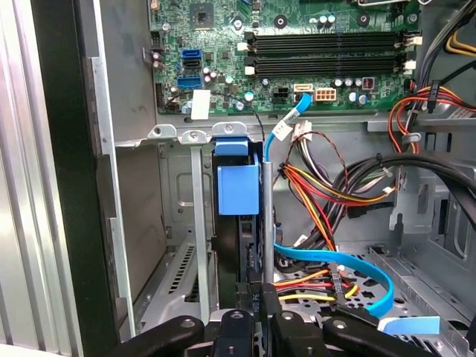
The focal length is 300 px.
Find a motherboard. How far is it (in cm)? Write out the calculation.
Location: (260, 53)
Opposite edges: (151, 56), (413, 56)
Size in pixels = 413 - 151 = 262 px
Real size ≈ 23.2 cm
Distance from the camera = focal length * real size / size in pixels = 300 * 23.2 / 262 = 26.6 cm
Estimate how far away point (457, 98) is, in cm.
23.7
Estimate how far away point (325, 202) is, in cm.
26.9
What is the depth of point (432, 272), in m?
0.256
